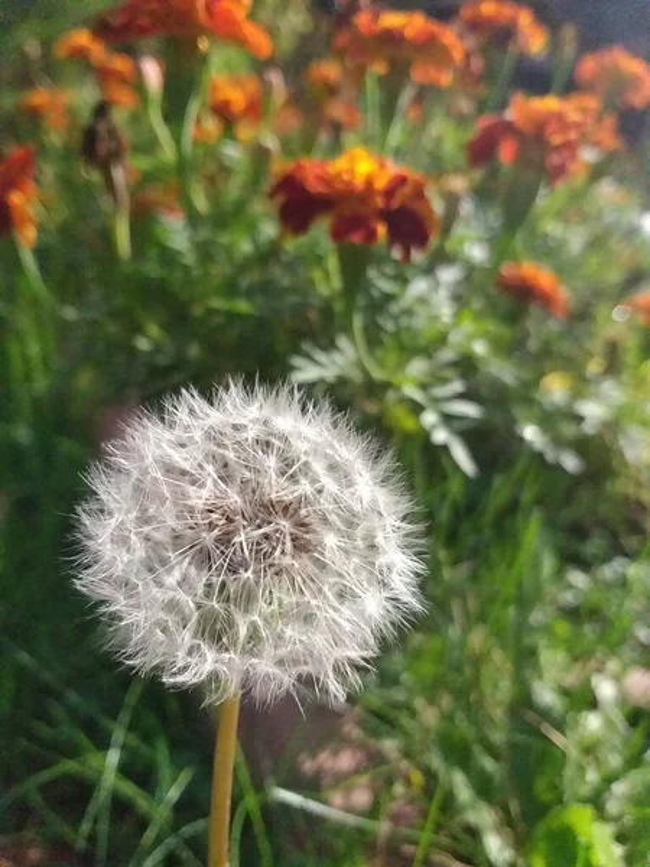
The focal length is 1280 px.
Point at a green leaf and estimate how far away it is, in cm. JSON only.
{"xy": [574, 840], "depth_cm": 30.5}
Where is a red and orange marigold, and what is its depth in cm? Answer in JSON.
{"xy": [357, 201], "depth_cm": 34.9}
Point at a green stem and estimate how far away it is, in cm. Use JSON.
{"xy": [189, 136], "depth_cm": 39.6}
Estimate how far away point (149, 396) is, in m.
0.414
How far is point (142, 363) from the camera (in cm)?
41.5
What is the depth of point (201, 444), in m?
0.269
